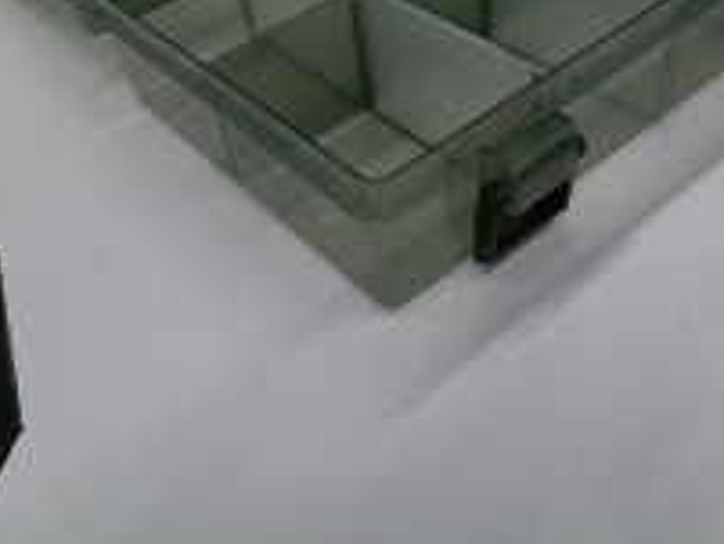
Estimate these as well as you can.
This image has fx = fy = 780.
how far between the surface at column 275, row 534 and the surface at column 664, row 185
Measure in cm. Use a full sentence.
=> The surface at column 275, row 534 and the surface at column 664, row 185 are 13 cm apart.
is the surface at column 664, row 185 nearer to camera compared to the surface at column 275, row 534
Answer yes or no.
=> No.
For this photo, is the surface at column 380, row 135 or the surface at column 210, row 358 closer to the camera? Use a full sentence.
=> Looking at the surface at column 380, row 135 and the surface at column 210, row 358, what sits nearer the lens is the surface at column 210, row 358.
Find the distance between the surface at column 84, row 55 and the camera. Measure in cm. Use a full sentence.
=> The depth at the surface at column 84, row 55 is 27 cm.
